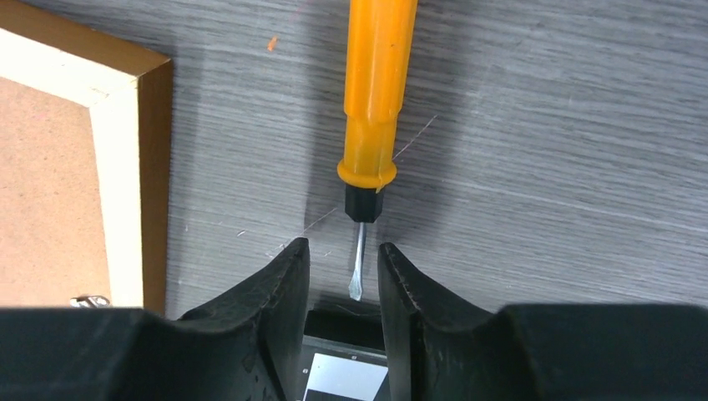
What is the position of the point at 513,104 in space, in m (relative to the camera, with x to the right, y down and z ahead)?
(0.051, -0.031, 0.112)

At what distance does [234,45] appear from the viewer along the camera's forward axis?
110 millimetres

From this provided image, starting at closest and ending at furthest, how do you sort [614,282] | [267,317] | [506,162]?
[267,317] < [506,162] < [614,282]

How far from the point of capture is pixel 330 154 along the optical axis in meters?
0.130

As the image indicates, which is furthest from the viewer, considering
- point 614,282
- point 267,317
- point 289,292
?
point 614,282

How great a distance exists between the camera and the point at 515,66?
0.105m

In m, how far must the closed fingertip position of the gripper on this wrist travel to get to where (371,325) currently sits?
0.050

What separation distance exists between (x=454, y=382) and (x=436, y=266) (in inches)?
4.04

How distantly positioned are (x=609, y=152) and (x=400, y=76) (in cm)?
7.6

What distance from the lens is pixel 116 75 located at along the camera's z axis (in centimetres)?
10.0

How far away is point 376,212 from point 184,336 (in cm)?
8.8

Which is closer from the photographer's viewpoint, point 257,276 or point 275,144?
point 257,276

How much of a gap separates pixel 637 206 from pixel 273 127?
0.133 meters

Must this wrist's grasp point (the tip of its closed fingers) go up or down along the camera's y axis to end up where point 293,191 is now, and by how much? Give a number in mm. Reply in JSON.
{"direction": "up", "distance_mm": 23}

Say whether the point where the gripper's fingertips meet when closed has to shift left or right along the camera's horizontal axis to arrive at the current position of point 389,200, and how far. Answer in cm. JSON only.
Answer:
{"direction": "right", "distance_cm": 1.8}

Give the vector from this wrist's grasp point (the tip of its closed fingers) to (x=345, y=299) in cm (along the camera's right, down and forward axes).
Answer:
(0.1, 2.8, 2.7)

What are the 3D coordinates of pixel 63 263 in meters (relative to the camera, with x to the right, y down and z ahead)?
(-0.144, 0.029, 0.179)

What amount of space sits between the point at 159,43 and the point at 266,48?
0.035 meters

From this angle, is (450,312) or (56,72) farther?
(56,72)

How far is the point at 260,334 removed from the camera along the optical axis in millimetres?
70

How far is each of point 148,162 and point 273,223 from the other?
52 mm

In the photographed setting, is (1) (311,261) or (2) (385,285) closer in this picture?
(2) (385,285)

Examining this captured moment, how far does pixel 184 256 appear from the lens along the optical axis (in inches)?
6.74

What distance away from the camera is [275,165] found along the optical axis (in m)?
0.135

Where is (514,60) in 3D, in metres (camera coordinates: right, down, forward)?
(0.048, -0.042, 0.104)

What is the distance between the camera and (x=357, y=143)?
109 mm

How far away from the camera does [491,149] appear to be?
0.399 ft
